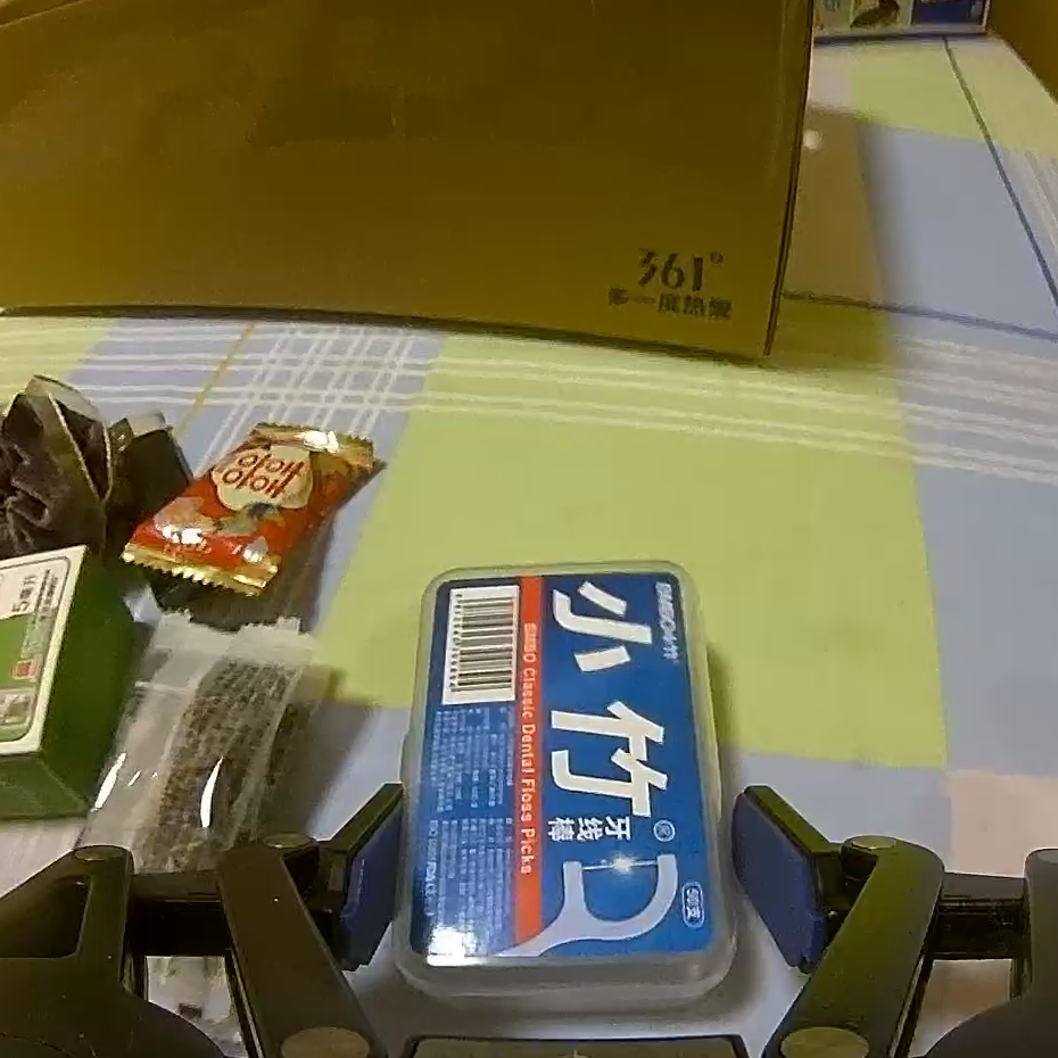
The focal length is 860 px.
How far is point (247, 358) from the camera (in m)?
0.270
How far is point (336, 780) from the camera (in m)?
0.178
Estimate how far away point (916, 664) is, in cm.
19.1
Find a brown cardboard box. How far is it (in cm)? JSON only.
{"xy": [477, 92], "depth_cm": 19.6}
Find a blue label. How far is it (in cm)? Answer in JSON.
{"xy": [560, 836], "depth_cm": 12.2}
